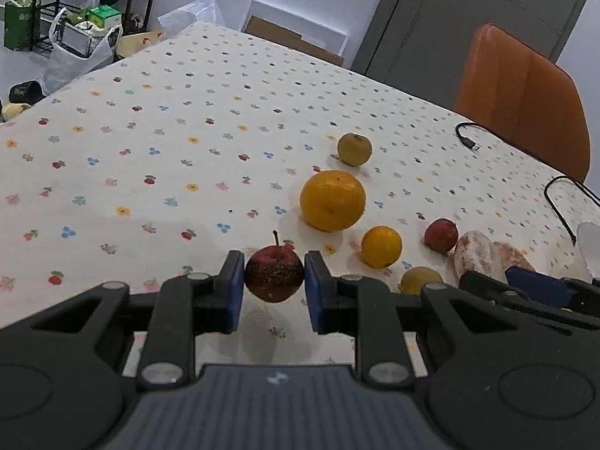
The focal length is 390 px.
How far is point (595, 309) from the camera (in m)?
0.168
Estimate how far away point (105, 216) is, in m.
0.188
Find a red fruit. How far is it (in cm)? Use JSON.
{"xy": [441, 235], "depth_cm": 25.1}
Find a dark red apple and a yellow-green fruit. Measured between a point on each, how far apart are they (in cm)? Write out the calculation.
Dark red apple: at (273, 270), depth ≈ 13.6 cm
Yellow-green fruit: at (354, 148), depth ≈ 30.3 cm
Difference in the image plane ≈ 8.2 cm
Depth difference = 30.3 - 13.6 = 16.7 cm
Total distance = sqrt(difference in the image plane^2 + depth difference^2) = sqrt(8.2^2 + 16.7^2) = 18.6 cm
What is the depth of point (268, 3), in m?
1.614
